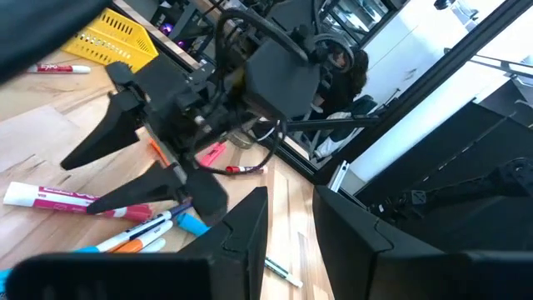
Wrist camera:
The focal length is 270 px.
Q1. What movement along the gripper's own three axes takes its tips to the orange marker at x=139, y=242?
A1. 13.8 cm left, then 11.9 cm down, then 12.1 cm forward

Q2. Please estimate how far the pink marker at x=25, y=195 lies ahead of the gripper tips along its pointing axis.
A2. 10.0 cm

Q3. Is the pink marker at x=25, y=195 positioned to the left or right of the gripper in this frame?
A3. Left

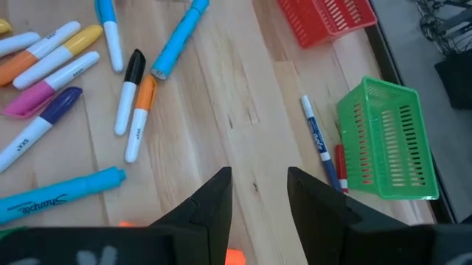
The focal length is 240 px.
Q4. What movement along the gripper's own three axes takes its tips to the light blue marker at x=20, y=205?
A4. 16.7 cm left, then 5.3 cm down, then 4.5 cm forward

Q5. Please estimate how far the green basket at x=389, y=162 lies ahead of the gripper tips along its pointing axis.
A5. 22.6 cm

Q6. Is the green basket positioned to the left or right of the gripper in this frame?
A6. Right

